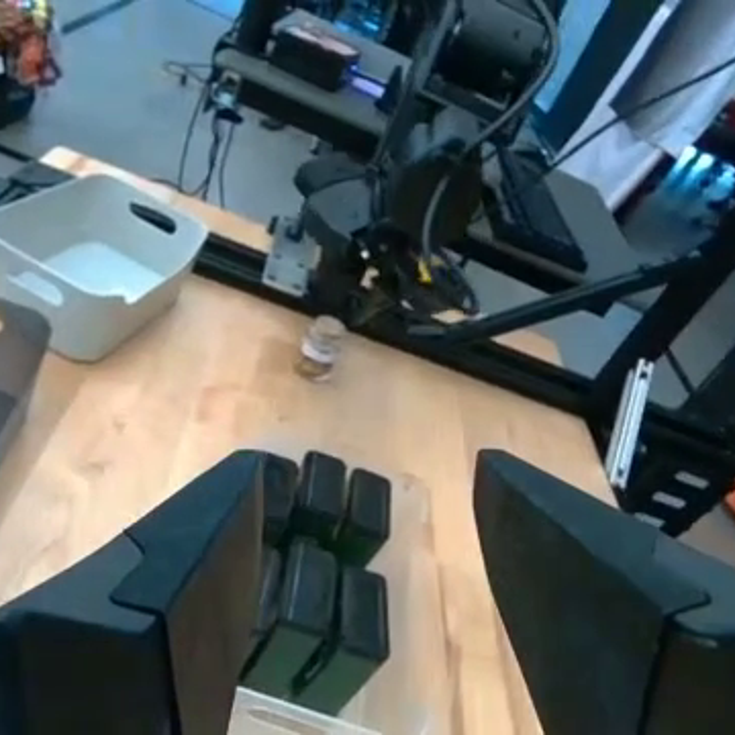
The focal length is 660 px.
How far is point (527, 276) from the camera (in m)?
1.04
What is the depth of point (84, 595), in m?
0.06
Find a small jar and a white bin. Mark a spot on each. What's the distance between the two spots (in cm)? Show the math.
Small jar: pixel (321, 348), depth ≈ 66.3 cm
White bin: pixel (88, 248), depth ≈ 70.6 cm
Gap in the image plane ≈ 27.1 cm
Depth gap = 70.6 - 66.3 = 4.3 cm
Straight-line distance = sqrt(gap in the image plane^2 + depth gap^2) = sqrt(27.1^2 + 4.3^2) = 27.4 cm
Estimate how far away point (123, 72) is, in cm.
344.0
